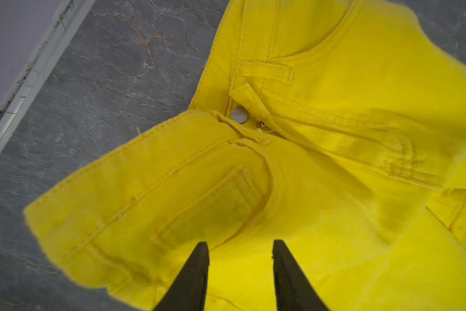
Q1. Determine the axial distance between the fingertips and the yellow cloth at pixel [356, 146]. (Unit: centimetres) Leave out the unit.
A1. 6.7

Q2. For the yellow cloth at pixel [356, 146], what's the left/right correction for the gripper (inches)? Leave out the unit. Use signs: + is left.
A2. -3.9

